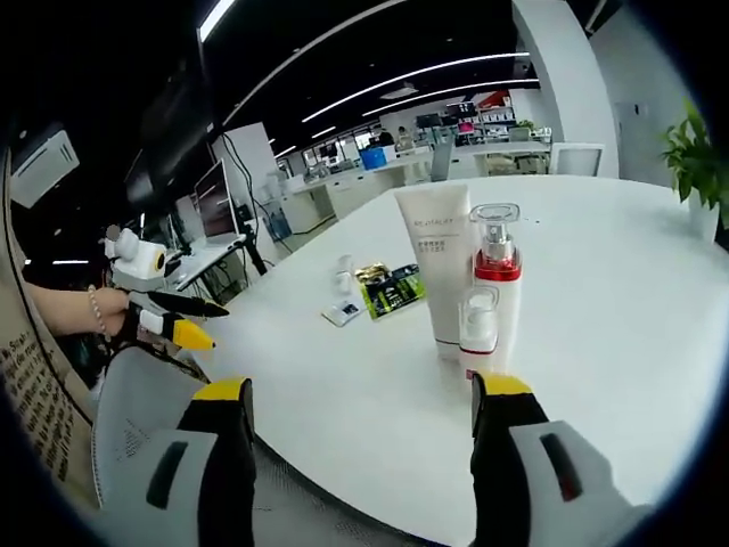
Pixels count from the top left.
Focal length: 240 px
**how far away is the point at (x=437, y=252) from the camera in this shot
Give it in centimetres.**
Measured from the camera, the point at (x=437, y=252) is 18.7 cm away.

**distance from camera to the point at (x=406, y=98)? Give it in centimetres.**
The camera is separated from the point at (x=406, y=98) by 442.5 cm.

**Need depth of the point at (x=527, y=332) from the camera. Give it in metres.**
From the viewpoint of this photo, the point at (x=527, y=332) is 0.230 m away.

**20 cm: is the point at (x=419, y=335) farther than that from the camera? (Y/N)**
Y.

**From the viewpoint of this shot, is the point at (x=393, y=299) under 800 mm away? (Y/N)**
Y.

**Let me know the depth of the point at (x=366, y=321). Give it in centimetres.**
The point at (x=366, y=321) sits 35.6 cm from the camera.

